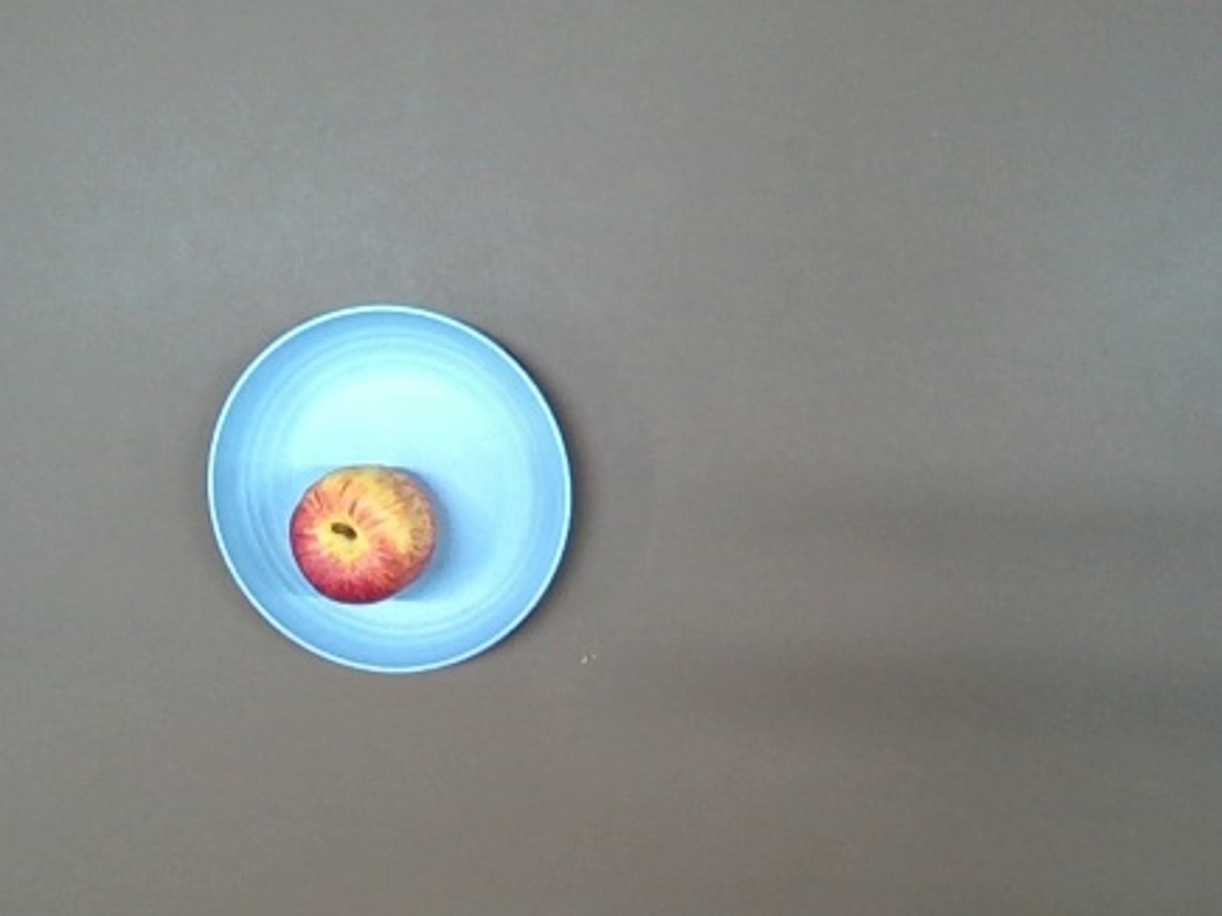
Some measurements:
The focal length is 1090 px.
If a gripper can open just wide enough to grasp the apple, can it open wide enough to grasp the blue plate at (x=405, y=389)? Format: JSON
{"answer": "no"}
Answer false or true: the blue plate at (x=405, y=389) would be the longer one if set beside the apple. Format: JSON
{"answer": "true"}
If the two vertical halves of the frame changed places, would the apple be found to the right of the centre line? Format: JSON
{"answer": "yes"}
